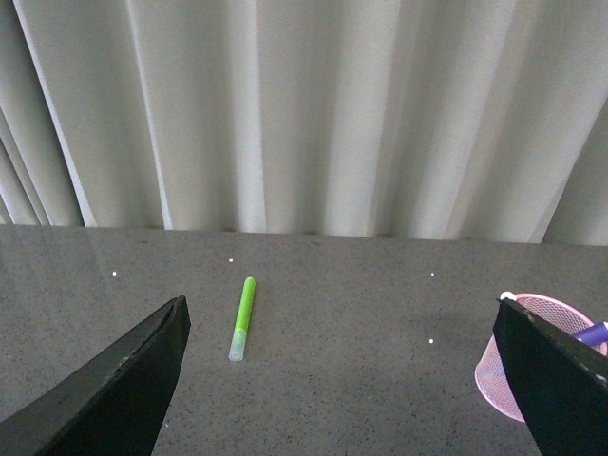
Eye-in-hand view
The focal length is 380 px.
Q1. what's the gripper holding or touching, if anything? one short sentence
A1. It isn't holding anything, though the right finger blocks part of the pink cup from view.

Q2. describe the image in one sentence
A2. A wrist-camera view of a dark grey surface with small white marks, with a lime-green marker lying on it, a pink mesh-like cup holding a purple marker-like item on the right, a pale curtain behind, and two black gripper fingers at the lower edges.

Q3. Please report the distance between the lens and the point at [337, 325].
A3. Roughly 480 millimetres

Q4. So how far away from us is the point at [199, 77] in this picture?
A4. Roughly 536 millimetres

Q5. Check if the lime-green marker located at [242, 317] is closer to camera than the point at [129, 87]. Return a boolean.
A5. True

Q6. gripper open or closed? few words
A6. Open, fingers wide apart.

